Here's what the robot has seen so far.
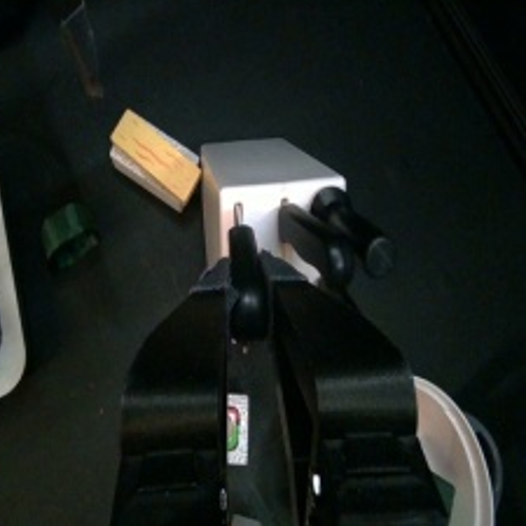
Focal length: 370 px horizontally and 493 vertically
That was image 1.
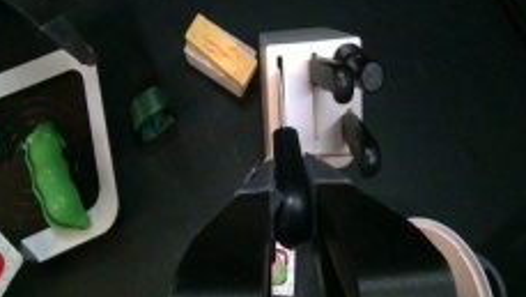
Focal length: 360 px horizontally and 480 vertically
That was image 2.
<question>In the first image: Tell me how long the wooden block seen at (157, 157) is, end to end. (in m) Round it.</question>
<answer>About 0.08 m, I think.</answer>
